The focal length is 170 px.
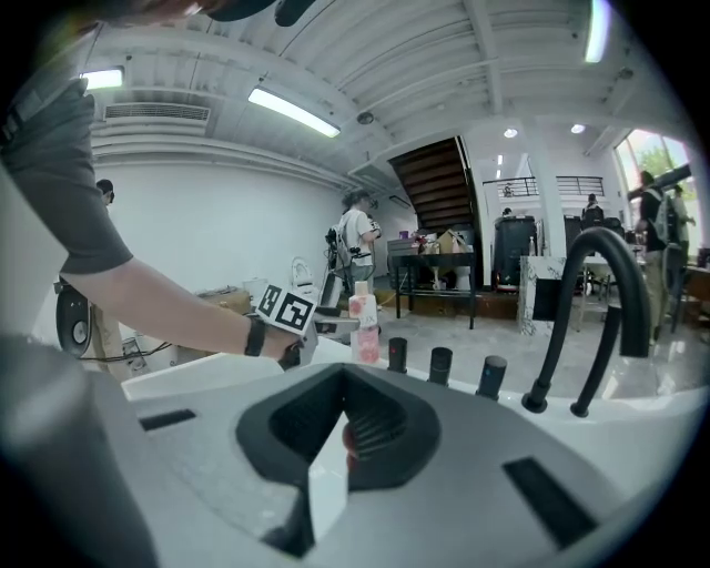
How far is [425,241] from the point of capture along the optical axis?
2.691m

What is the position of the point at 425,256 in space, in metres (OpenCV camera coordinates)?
(0.859, -0.309, 1.872)

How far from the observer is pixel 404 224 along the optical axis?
5128 mm

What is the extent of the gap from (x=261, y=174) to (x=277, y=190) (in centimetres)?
38.3

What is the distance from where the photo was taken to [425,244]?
103.33 inches

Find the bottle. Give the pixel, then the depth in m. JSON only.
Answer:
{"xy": [364, 320], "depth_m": 0.387}

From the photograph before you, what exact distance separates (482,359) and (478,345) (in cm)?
23.8

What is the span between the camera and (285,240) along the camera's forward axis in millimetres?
2704

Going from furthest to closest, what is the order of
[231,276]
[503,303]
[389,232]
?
[389,232] → [231,276] → [503,303]

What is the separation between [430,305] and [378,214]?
3024 millimetres

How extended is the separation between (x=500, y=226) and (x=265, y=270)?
3554 millimetres

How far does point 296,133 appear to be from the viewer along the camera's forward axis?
1.966 metres

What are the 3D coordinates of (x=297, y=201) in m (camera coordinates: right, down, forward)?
(-1.011, -1.510, 2.836)

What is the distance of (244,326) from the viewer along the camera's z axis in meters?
0.246

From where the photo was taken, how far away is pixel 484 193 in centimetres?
190.8

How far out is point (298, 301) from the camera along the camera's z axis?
0.281 meters

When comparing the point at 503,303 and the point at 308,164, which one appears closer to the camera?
the point at 503,303

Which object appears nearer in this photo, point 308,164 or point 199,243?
point 199,243
